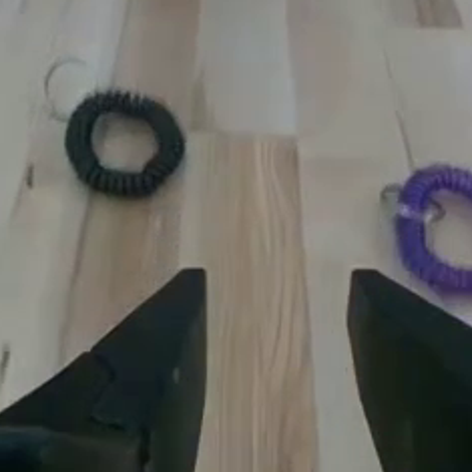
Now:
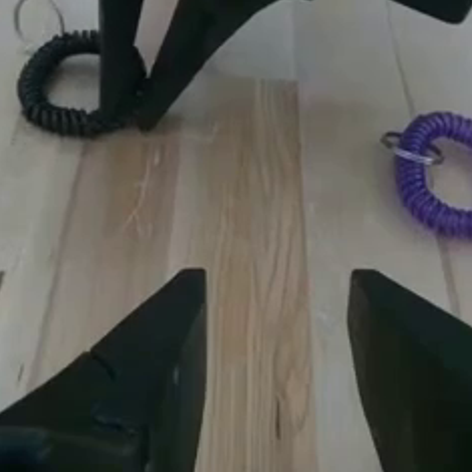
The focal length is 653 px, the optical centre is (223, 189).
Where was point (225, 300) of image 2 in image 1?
[229, 370]
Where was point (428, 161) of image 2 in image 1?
[429, 218]
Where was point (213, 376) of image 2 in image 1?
[219, 451]
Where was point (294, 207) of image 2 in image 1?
[295, 269]
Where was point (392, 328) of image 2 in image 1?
on the gripper
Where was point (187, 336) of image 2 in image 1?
on the gripper
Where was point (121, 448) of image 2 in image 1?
on the gripper
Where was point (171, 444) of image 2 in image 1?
on the gripper
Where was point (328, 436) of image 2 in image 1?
out of view
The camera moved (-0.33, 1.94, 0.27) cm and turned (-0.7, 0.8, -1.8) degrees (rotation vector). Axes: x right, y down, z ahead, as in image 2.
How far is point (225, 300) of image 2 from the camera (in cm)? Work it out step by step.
Match in image 1: (229, 370)
Lens distortion: small
Corrected for the turn = (229, 370) rotated by (0.7, -0.8, 1.8) degrees = (214, 361)
Shift in y = 361 - 300 = 61 px
Pixels from centre = 361 - 189 = 172 px
Depth = (focal length * move down - pixels from centre * move ahead) / shift = (653 * 1.94 - 172 * 0.27) / 61 = (1266.82 - 46.44) / 61 = 1220.38 / 61 = 20.0 cm
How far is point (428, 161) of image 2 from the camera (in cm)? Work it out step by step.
Match in image 1: (429, 218)
Lens distortion: small
Corrected for the turn = (429, 218) rotated by (0.7, -0.8, 1.8) degrees = (418, 216)
Shift in y = 216 - 161 = 55 px
Pixels from centre = 216 - 189 = 27 px
Depth = (focal length * move down - pixels from centre * move ahead) / shift = (653 * 1.94 - 27 * 0.27) / 55 = (1266.82 - 7.29) / 55 = 1259.53 / 55 = 22.9 cm
